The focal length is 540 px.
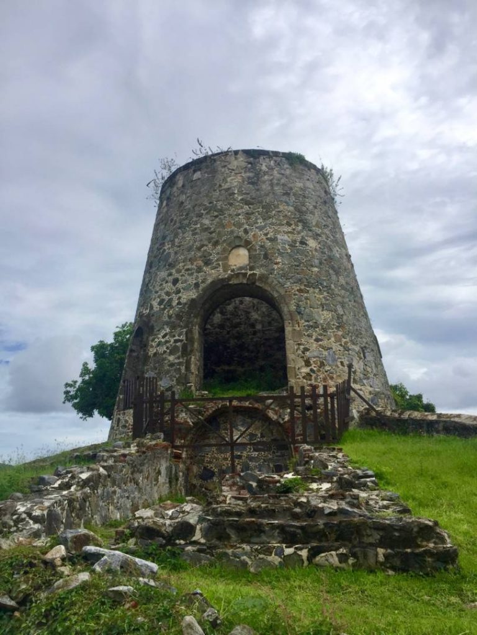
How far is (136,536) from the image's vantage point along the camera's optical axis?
5.60 metres

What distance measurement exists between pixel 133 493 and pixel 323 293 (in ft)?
23.2

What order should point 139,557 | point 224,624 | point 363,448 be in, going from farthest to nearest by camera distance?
point 363,448
point 139,557
point 224,624

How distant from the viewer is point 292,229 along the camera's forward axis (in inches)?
545

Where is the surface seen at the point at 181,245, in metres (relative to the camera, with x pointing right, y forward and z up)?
(-1.50, 14.16, 1.91)

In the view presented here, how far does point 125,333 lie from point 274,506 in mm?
17555

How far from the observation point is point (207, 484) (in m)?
12.0

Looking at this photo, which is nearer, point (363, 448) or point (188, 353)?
point (363, 448)

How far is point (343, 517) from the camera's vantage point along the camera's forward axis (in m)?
5.29

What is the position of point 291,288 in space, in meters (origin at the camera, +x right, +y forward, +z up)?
(1.29, 13.02, 0.72)

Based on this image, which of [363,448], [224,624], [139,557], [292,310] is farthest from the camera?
[292,310]

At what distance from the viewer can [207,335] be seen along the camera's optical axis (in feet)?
61.6

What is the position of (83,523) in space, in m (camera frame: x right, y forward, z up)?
(-1.88, 6.49, -2.51)

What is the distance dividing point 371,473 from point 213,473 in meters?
5.60

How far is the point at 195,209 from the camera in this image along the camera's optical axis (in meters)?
14.4

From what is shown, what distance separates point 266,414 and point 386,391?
12.8ft

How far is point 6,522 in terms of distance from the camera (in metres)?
5.10

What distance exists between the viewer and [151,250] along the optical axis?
15.3 meters

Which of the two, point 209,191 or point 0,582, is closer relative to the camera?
point 0,582

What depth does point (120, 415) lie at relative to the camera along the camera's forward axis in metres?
13.3

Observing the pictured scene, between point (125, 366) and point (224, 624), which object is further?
point (125, 366)

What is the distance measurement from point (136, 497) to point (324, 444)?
4165 mm

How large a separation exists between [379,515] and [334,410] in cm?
584
